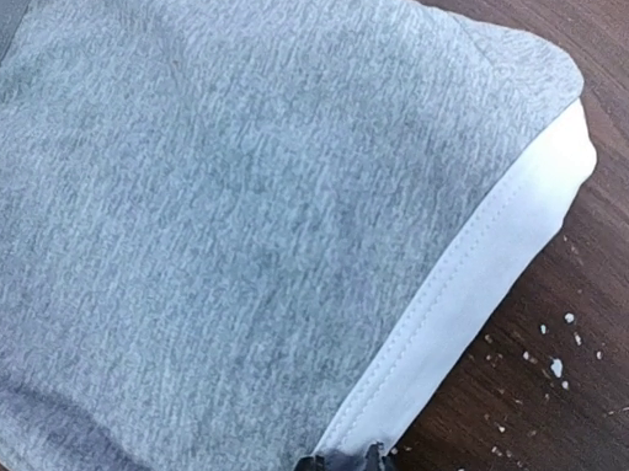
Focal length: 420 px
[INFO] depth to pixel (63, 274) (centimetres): 10.4
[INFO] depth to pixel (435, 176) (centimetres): 9.9
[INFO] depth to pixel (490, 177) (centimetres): 9.6
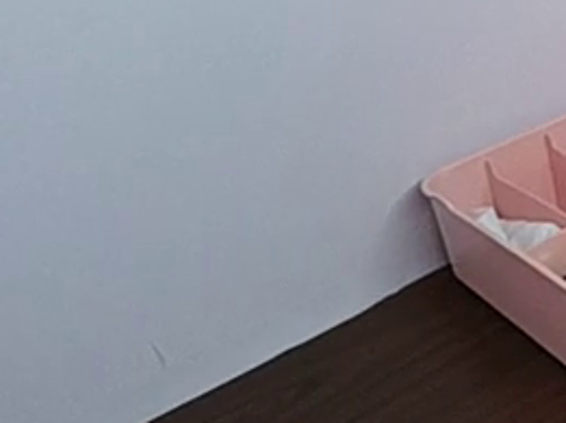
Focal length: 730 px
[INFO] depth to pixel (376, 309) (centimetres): 55.4
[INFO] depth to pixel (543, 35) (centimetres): 54.8
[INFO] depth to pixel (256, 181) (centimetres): 51.1
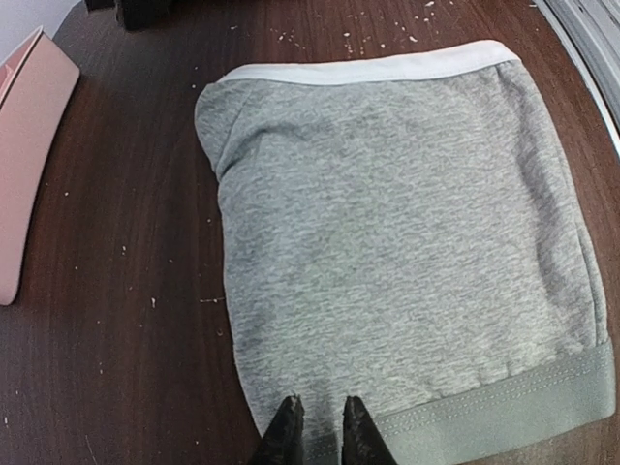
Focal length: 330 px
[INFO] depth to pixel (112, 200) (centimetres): 20.8
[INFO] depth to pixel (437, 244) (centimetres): 13.7
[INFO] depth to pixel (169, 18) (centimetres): 26.5
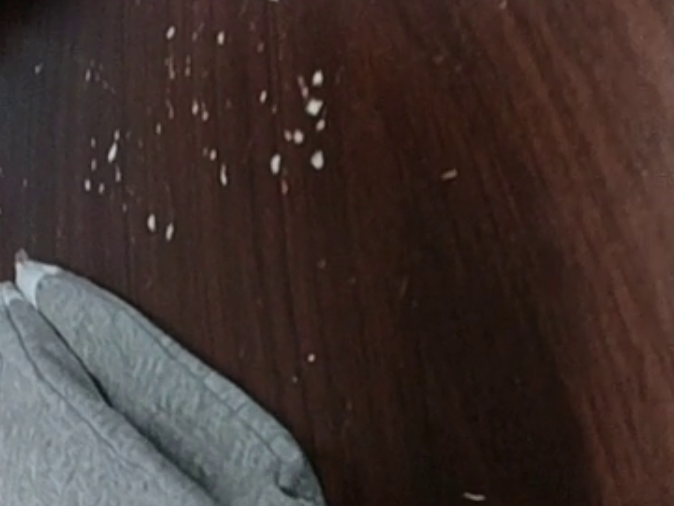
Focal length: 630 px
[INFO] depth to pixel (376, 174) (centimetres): 13.9
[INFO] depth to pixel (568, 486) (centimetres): 10.0
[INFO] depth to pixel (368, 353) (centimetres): 13.0
